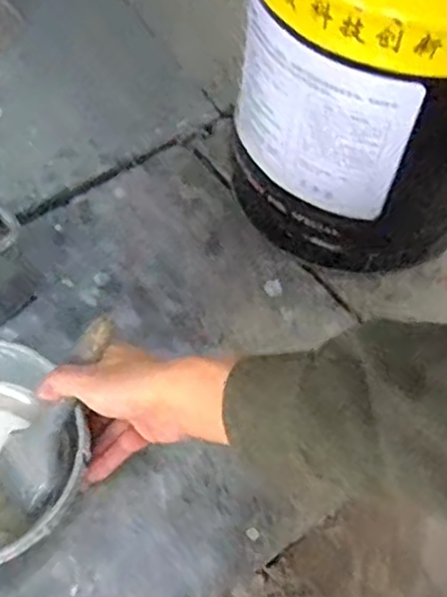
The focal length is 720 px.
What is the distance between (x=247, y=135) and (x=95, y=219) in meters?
0.180

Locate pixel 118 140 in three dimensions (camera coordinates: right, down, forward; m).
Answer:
(-0.116, -0.173, 0.793)

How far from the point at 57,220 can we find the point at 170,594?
0.377 meters

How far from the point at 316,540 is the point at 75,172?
1.465 feet

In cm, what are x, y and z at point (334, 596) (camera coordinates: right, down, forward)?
(9.4, 25.5, 61.1)

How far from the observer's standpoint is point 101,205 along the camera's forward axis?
730 mm

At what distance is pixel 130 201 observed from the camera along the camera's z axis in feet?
2.414

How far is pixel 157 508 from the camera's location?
57.1 cm

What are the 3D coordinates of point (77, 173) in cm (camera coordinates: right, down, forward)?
(-15.8, -13.3, 77.3)

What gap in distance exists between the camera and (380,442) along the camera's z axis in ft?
1.187

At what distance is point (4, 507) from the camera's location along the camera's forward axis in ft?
1.732

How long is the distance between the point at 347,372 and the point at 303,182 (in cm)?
28.5

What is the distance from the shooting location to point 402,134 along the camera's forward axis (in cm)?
54.9

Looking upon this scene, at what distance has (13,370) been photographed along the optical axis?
559 mm

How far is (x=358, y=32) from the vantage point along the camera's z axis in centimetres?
48.9

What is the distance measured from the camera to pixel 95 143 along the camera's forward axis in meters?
0.784

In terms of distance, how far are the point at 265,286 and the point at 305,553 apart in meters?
0.246

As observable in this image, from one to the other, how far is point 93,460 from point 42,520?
57 millimetres
